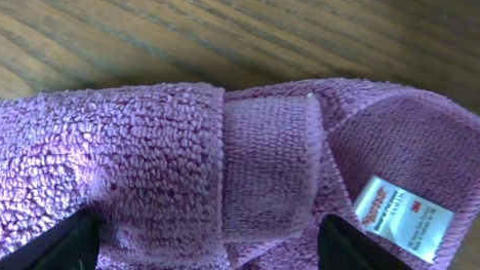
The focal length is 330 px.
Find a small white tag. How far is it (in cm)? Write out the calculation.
Pixel: (399, 216)
Endpoints: (390, 239), (412, 193)
Span in pixels = sqrt((412 - 390)^2 + (239 - 193)^2) = 51 px
Actual span ≈ 1.9 cm
Depth = focal length * actual span / span in pixels = 330 * 1.9 / 51 = 12.3 cm
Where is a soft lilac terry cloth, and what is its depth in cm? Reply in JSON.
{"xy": [214, 170], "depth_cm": 9.8}
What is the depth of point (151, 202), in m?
0.096
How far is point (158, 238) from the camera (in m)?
0.097
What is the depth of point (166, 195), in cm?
9.6
